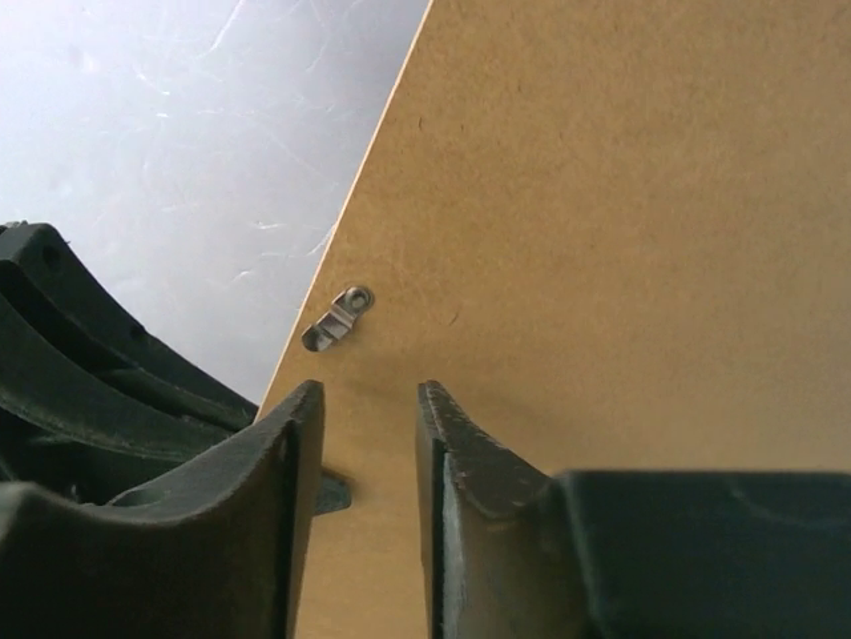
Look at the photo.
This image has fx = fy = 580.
- What is the Euclidean distance from the gripper fingertips to the brown board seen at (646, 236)?
- 80 millimetres.
